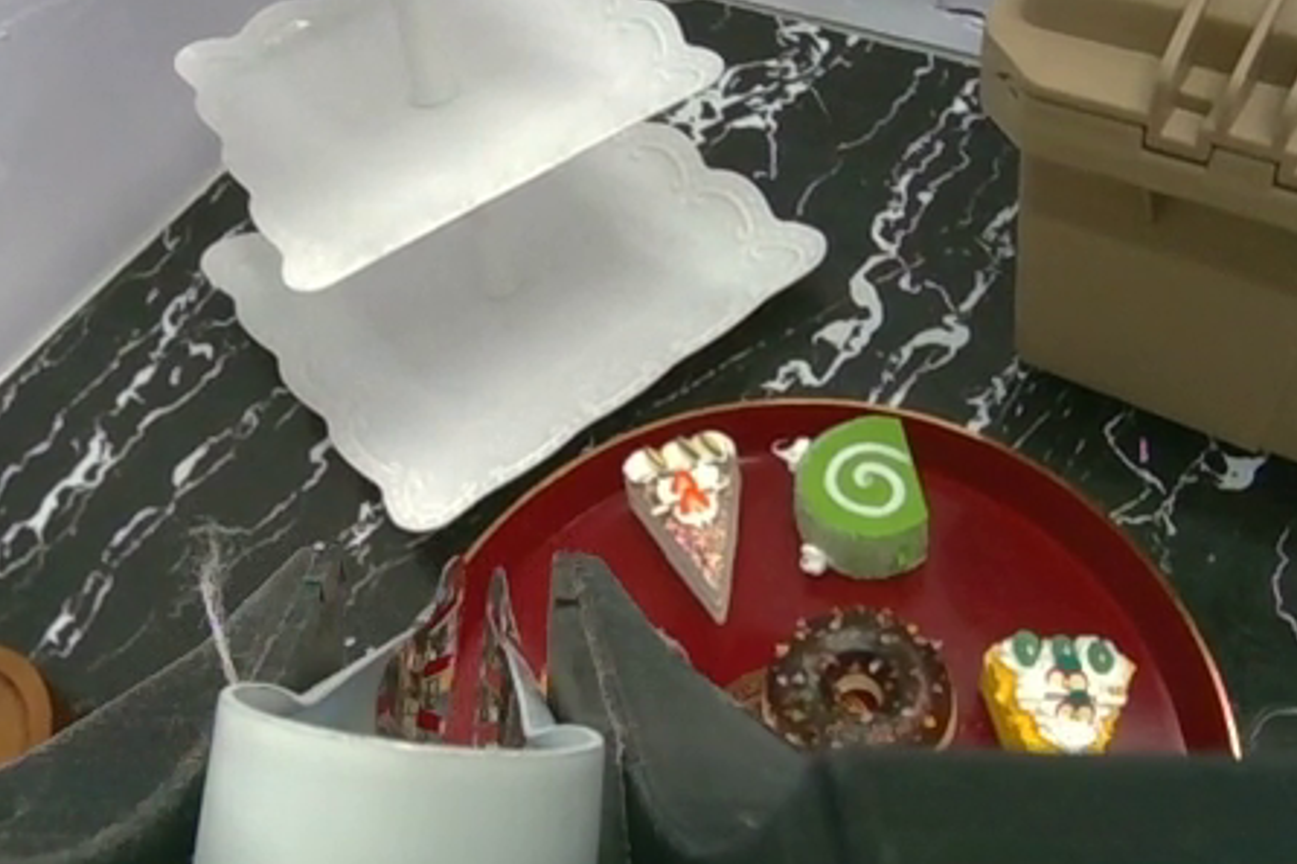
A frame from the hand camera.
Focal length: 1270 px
(1) Would the NumPy slice img[:, img.shape[1] // 2:] include the part of the dark red tray @ (1033, 565)?
Solution: yes
(2) Does dragging the green roll leftward take it away from the middle of the image?
Solution: no
(3) If the green roll were slid sideways to the nearer side edge of the photo, which edge would it reach, left or right?
Solution: right
